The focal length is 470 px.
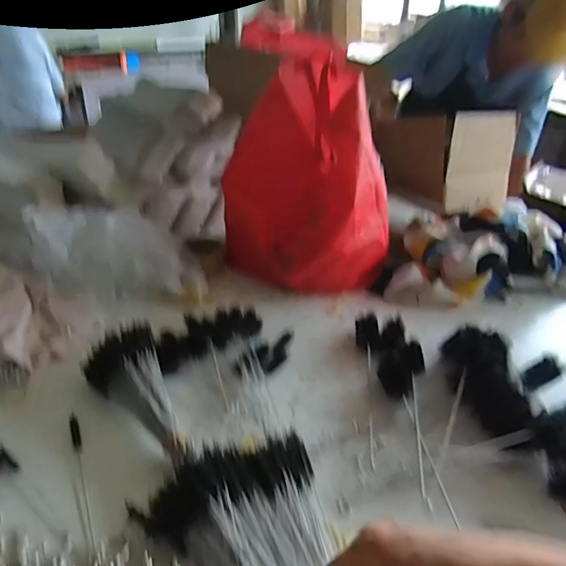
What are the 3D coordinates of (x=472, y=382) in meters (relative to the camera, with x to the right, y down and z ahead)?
(0.232, 0.122, 0.578)

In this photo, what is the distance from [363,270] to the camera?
0.80 metres

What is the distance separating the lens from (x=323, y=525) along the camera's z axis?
0.45 m

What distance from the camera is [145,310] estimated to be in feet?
2.20

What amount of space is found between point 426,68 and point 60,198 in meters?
1.18

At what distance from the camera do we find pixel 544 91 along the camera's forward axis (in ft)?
4.53

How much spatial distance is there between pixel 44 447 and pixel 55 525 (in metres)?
0.10

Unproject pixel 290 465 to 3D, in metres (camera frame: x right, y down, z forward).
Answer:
(0.008, 0.190, 0.490)

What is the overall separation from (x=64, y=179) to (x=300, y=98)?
1.452 ft

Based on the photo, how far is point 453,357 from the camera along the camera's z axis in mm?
608

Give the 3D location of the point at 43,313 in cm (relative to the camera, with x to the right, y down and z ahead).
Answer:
(-34.7, 4.5, 68.4)

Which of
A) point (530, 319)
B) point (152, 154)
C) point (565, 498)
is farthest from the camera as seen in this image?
point (152, 154)

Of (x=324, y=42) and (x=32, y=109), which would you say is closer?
(x=324, y=42)

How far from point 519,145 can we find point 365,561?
1.54m

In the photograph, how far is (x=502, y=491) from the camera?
0.48 meters

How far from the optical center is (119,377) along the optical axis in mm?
564

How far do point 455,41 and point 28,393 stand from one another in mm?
1425

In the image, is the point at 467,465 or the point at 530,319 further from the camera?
the point at 530,319

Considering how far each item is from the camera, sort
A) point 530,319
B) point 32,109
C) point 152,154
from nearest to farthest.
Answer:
point 530,319, point 152,154, point 32,109

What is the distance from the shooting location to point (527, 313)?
0.77 metres

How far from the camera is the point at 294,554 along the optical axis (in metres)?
0.42

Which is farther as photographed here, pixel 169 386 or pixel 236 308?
pixel 236 308

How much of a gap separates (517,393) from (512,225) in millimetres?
401
